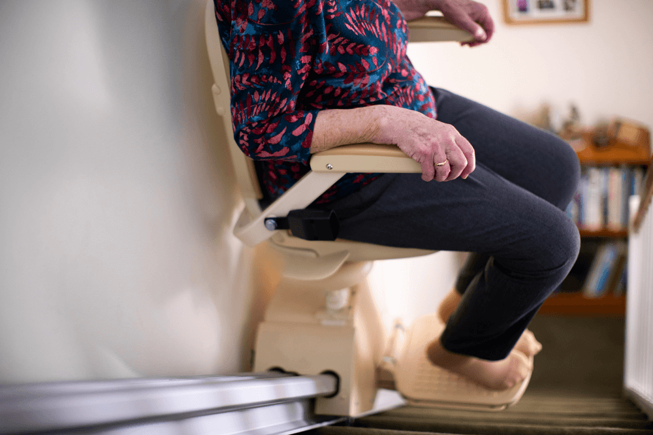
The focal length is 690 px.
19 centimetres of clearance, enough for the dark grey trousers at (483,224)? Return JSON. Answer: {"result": false}
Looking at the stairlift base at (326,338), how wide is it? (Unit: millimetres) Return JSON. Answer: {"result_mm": 306}
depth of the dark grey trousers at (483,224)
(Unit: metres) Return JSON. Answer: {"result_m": 1.299}
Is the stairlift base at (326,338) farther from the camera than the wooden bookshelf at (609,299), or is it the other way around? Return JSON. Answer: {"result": "wooden bookshelf"}
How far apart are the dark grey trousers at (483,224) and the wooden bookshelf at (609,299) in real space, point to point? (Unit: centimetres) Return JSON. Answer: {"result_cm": 185.1}
